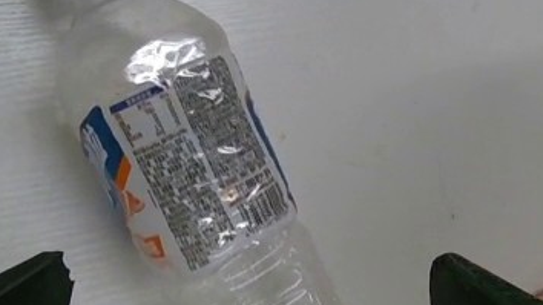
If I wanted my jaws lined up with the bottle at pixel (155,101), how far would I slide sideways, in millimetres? Left: 33 millimetres.
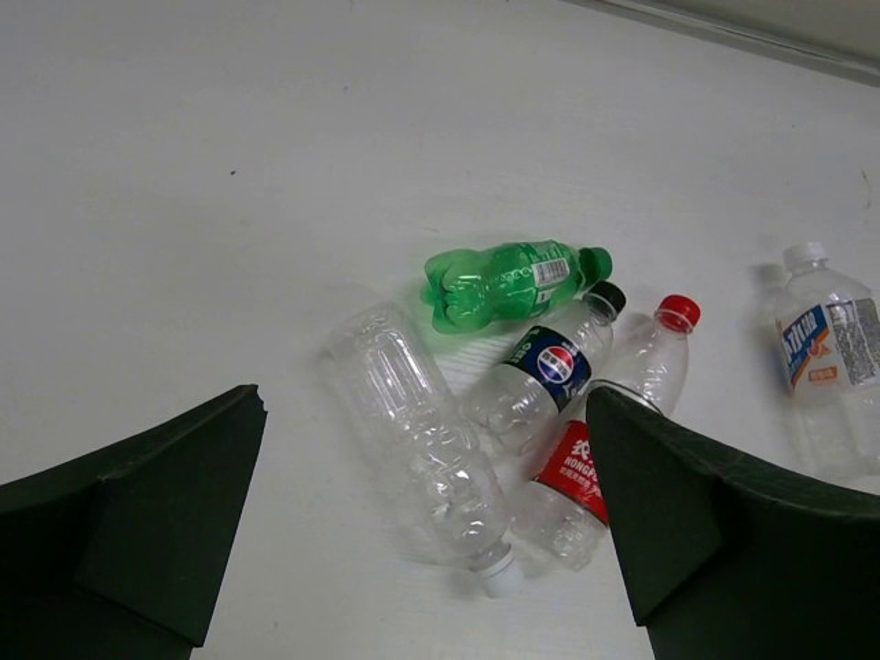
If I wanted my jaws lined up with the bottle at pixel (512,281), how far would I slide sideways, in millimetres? Right: 55 millimetres.
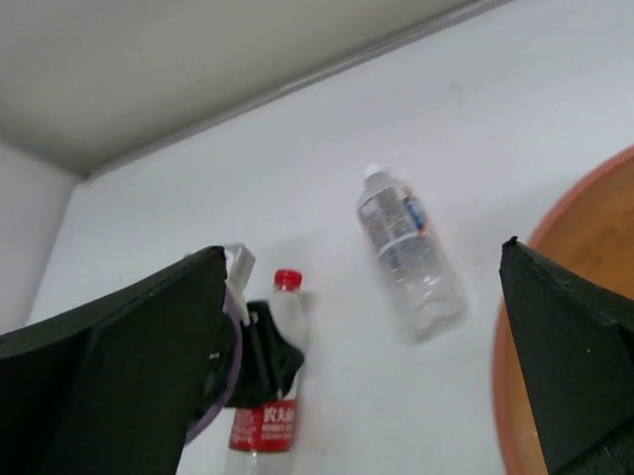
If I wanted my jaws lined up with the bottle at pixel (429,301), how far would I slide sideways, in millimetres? Right: 54 millimetres.
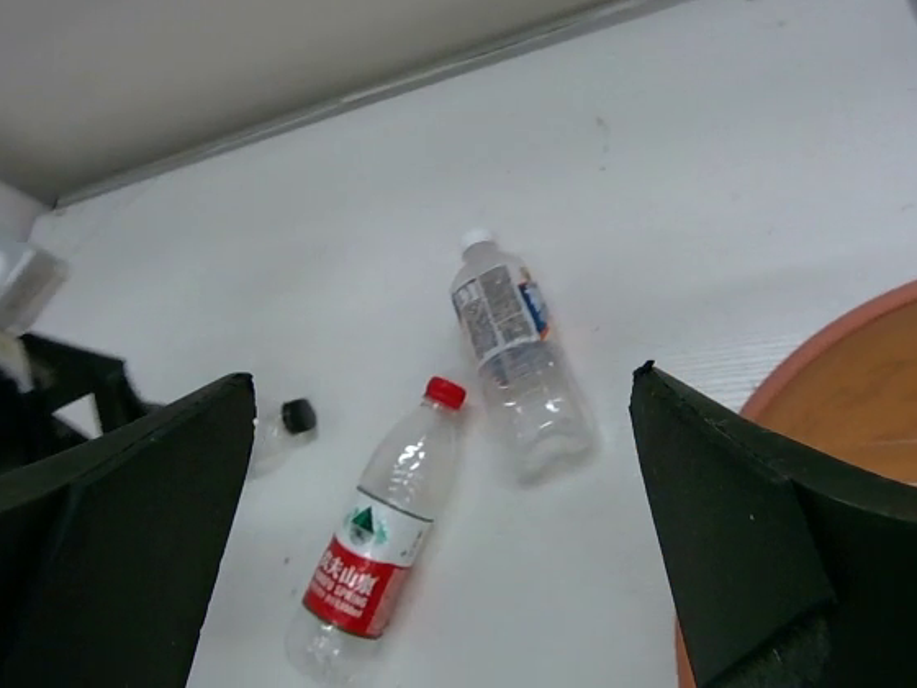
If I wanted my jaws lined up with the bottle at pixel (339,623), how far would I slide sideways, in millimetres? Left: 80 millimetres.
